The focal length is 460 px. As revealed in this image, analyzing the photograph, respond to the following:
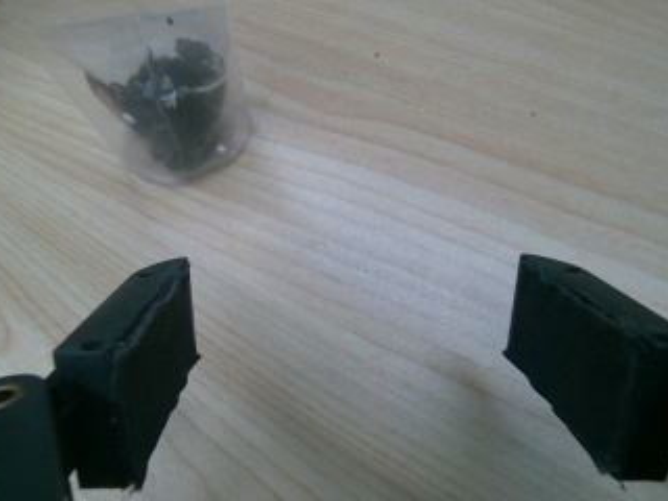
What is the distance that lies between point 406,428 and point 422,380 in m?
0.013

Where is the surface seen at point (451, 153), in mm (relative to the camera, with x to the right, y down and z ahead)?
(40, -33, 156)

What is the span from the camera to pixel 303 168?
0.156 m

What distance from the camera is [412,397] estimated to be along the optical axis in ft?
0.383

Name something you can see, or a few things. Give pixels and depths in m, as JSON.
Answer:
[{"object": "cup", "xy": [170, 94], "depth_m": 0.135}]

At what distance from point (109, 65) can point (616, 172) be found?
157 millimetres

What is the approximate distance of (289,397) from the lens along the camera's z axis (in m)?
0.118

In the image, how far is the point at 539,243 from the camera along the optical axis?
0.137 m

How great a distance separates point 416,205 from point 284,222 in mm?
42

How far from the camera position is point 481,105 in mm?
166

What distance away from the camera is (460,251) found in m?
0.137

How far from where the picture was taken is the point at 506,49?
18.0 cm

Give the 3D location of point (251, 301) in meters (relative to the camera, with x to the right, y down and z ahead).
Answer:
(-0.024, 0.015, 0.132)

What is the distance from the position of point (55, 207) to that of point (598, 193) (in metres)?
0.180

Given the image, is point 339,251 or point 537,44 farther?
point 537,44

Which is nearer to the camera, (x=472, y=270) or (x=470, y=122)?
(x=472, y=270)

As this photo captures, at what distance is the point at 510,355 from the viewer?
113 millimetres

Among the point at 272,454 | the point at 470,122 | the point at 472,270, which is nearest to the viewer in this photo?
the point at 272,454
